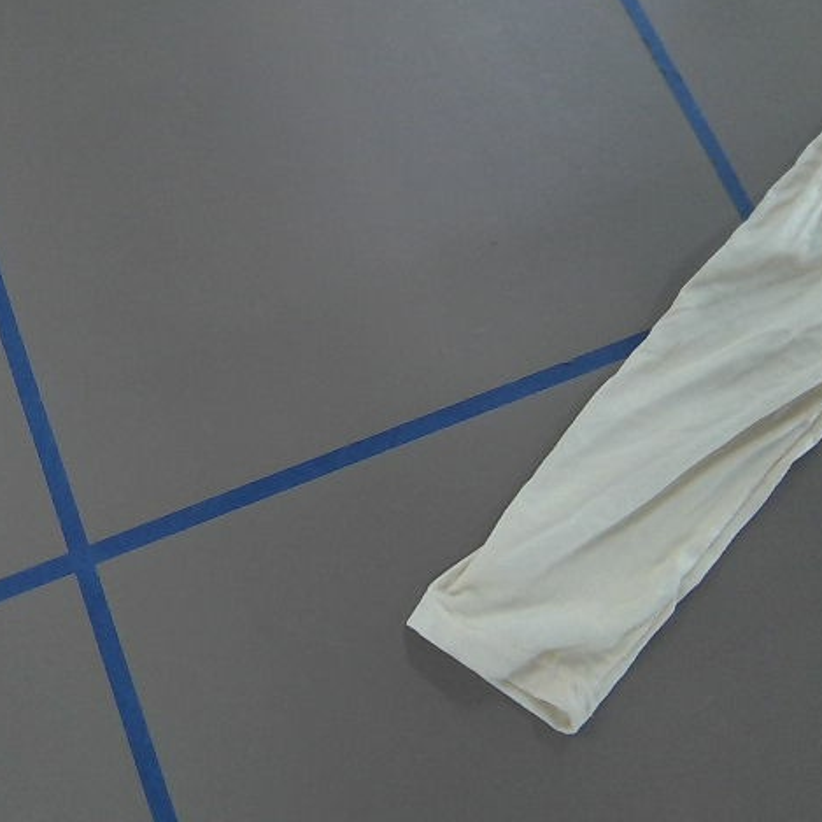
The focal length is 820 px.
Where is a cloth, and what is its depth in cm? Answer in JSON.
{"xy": [761, 349], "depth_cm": 42.3}
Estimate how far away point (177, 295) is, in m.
0.430
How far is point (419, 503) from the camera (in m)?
0.408
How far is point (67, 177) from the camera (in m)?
0.444
